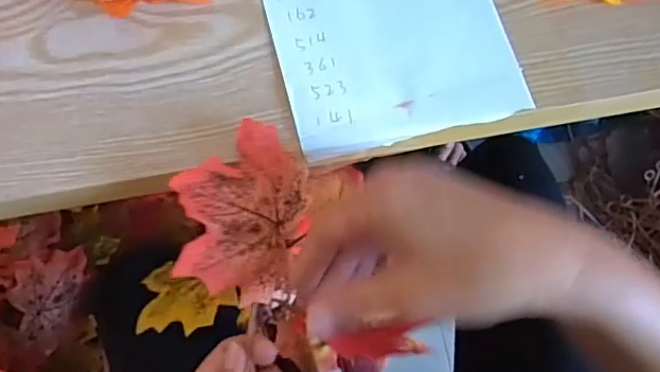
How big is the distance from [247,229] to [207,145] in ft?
0.19

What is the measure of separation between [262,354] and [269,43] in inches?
7.00

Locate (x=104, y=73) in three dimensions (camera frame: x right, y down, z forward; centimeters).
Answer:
(-13.4, -6.8, 36.3)

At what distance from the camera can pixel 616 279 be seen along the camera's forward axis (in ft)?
0.82

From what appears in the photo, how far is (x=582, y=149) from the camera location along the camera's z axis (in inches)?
44.19

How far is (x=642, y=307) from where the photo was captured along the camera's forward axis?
25.5 cm

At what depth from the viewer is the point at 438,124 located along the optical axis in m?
0.35

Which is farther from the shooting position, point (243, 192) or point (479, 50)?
point (479, 50)

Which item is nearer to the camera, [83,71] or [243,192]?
[243,192]

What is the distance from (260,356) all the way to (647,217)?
879 mm

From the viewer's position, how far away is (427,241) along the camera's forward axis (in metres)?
0.26

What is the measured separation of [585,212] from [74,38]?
0.87 meters

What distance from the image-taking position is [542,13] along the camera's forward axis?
0.37 meters

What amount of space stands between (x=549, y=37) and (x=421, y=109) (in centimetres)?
9.5

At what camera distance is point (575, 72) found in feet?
1.17

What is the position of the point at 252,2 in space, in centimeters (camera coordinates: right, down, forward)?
(-4.8, -11.5, 37.2)

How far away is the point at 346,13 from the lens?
37.0 centimetres

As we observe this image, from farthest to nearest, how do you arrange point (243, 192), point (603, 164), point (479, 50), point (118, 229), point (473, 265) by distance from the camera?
point (603, 164), point (118, 229), point (479, 50), point (243, 192), point (473, 265)

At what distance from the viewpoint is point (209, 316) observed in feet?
1.38

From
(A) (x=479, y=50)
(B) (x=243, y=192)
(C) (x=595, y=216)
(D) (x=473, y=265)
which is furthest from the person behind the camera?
(C) (x=595, y=216)

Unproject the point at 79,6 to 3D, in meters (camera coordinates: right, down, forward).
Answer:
(-0.155, -0.112, 0.375)

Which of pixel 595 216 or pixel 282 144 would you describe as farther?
pixel 595 216

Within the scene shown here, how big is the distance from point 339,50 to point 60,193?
0.583 feet
